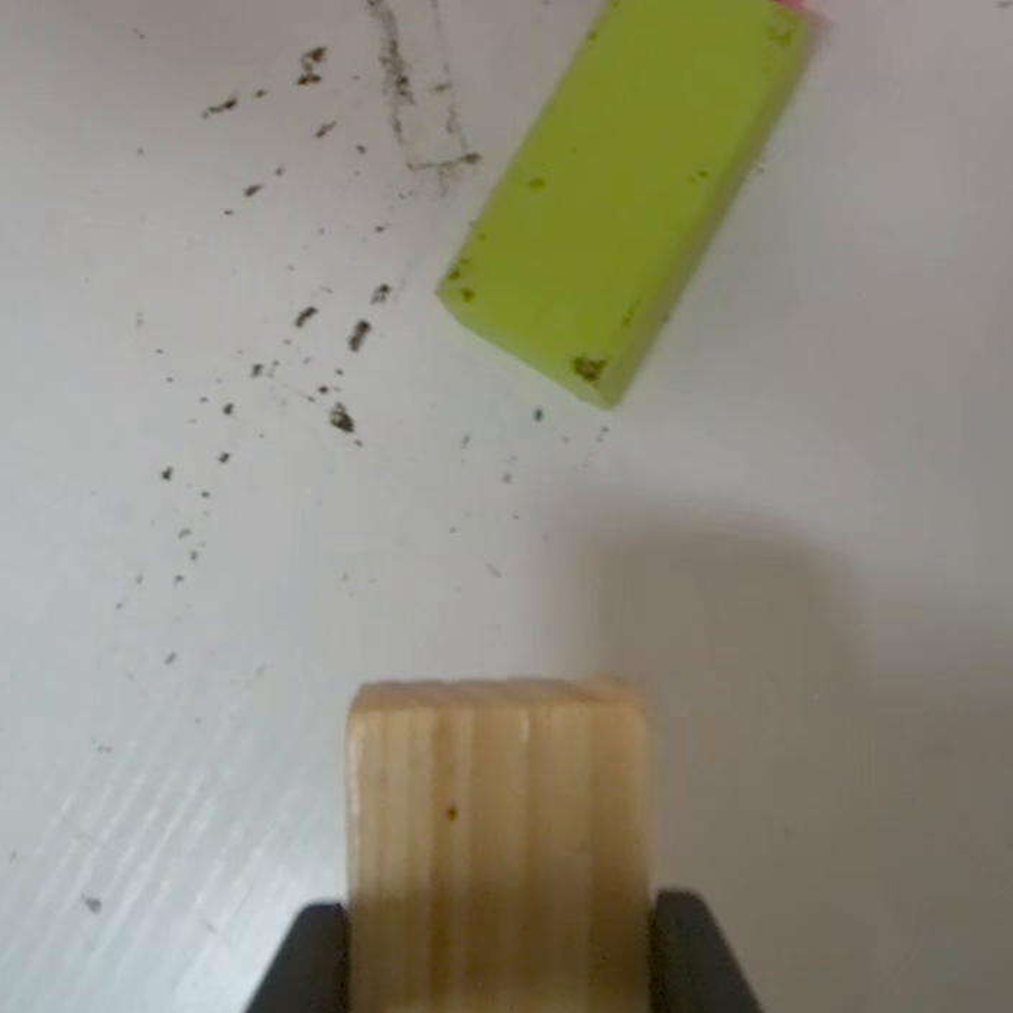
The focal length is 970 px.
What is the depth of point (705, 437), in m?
0.149
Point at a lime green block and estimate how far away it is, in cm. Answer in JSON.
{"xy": [629, 165], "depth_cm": 14.8}
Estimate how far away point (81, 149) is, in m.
0.186
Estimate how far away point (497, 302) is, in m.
0.147
